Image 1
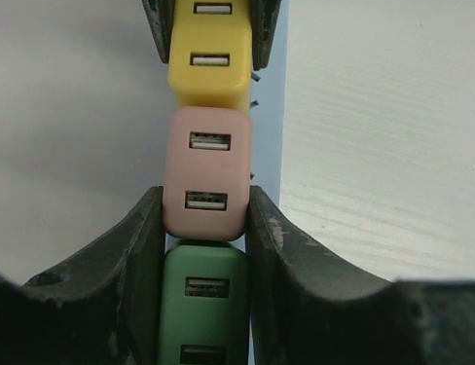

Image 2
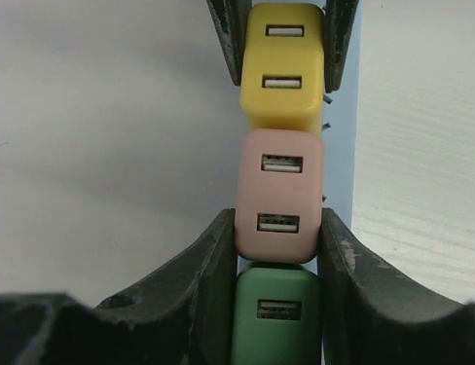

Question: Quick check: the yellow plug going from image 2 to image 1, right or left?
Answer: left

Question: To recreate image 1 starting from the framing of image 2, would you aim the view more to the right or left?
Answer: right

